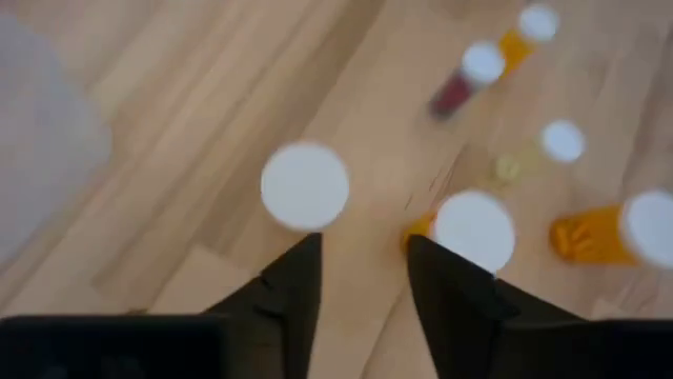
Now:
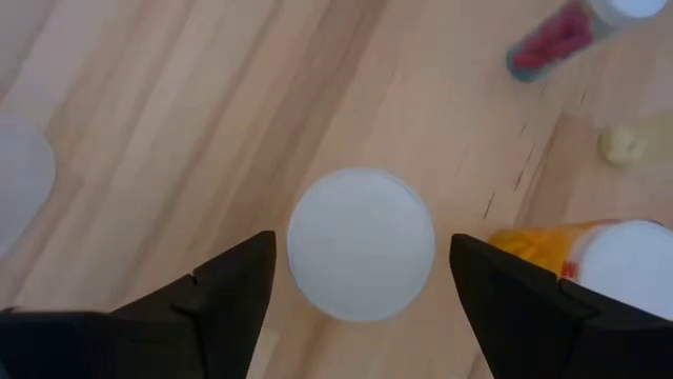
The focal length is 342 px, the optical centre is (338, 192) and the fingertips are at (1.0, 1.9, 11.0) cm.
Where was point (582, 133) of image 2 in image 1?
[478, 157]
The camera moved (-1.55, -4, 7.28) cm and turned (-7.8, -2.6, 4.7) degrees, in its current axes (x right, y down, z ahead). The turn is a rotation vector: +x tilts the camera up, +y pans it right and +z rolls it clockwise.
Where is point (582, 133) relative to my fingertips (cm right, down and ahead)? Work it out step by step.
Same point in image 1: (478, 157)
Lens distortion: small
With the camera's turn undone = (478, 157) rotated by (7.8, 2.6, -4.7) degrees = (495, 95)
Shift in x = 495 - 582 = -87 px
Pixels from centre = 495 - 338 = 157 px
Depth = (focal length · move right - pixels from centre · move ahead) / shift = (342 · (-1.55) - 157 · 7.28) / (-87) = (-530.1 - 1142.96) / (-87) = -1673.06 / (-87) = 19.2 cm
Right of the camera ≈ 13.9 cm
Down from the camera ≈ -3.4 cm
Offset = (right, down, depth) - fingertips = (13.9, -3.4, 19.2) - (1.0, 1.9, 11.0) = (12.9, -5.3, 8.2) cm
Would the fingertips close on that exact spot? no
